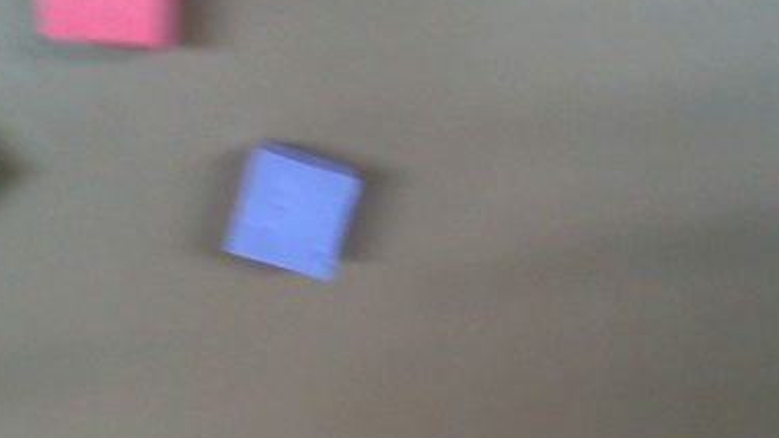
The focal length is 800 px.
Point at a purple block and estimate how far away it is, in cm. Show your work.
Location: (299, 196)
Edges: (239, 194), (348, 225)
Apparent size = sqrt((348 - 239)**2 + (225 - 194)**2) = 113 px
Physical size ~ 6.3 cm
Distance from the camera = focal length * physical size / apparent size = 800 * 6.3 / 113 = 44.6 cm
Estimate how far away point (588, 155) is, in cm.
51.1
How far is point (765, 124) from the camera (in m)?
0.512
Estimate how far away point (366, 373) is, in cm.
54.3
